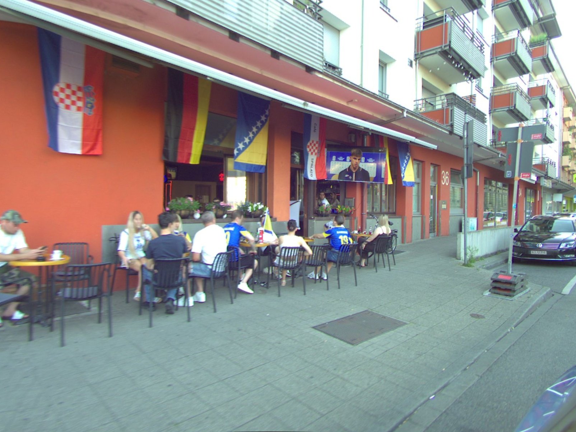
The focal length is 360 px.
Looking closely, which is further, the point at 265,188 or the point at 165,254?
the point at 265,188

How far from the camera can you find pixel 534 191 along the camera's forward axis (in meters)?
30.7

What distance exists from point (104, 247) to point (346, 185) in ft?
23.4

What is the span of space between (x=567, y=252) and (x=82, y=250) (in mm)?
12357

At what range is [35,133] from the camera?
16.1 feet

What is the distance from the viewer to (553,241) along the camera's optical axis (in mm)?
10801

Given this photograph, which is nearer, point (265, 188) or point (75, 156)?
point (75, 156)

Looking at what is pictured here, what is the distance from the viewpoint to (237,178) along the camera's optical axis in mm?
8364

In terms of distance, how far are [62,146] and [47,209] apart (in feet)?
2.97

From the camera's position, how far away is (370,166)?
1007 cm

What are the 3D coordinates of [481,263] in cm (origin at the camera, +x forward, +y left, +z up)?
(1039, -547, -130)

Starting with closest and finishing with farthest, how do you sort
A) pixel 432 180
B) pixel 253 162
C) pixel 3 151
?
pixel 3 151
pixel 253 162
pixel 432 180

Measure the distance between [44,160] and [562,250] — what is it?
42.2 feet

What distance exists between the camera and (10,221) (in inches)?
158

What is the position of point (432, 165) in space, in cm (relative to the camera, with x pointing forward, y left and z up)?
(1504, -596, 201)

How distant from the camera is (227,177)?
7742mm

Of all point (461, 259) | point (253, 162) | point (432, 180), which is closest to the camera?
point (253, 162)

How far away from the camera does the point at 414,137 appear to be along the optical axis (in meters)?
10.9

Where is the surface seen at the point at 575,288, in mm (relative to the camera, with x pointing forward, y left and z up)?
(7493, -5785, -1410)

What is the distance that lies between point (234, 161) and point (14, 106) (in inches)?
138

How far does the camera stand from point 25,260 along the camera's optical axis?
12.9 feet

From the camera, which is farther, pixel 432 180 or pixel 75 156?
pixel 432 180

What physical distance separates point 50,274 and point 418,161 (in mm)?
13061
